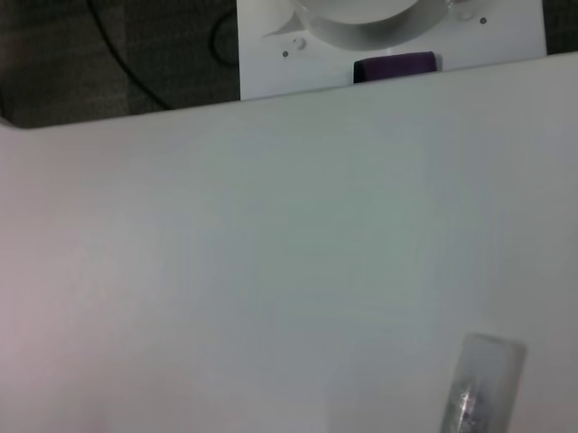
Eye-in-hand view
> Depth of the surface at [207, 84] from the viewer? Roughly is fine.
The surface at [207, 84] sits about 119 centimetres away.
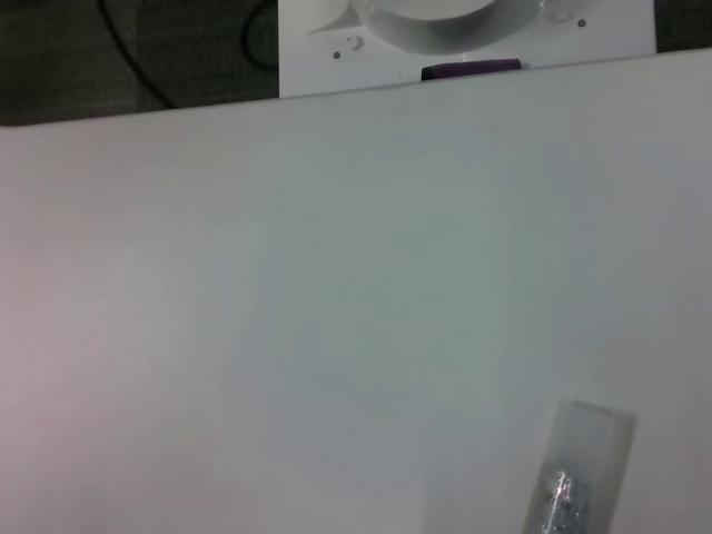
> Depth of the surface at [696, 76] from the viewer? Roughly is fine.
The surface at [696, 76] sits about 21 centimetres away.
